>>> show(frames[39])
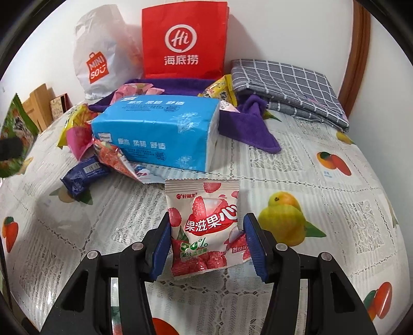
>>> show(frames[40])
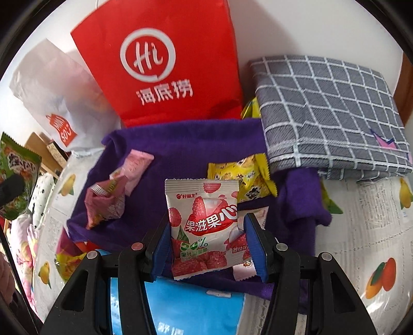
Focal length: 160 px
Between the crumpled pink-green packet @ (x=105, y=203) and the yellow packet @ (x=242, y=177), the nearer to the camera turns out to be the yellow packet.
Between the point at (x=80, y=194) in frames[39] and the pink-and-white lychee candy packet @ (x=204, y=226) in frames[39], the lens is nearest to the pink-and-white lychee candy packet @ (x=204, y=226) in frames[39].
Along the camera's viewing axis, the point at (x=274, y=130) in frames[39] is 26 centimeters out.
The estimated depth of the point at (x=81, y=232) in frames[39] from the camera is 11 centimeters.
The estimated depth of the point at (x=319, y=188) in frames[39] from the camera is 17 centimeters.
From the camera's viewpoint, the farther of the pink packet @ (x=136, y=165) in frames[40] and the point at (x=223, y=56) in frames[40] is the pink packet @ (x=136, y=165) in frames[40].
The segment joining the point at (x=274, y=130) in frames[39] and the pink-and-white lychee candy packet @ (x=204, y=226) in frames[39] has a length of 23 centimeters.
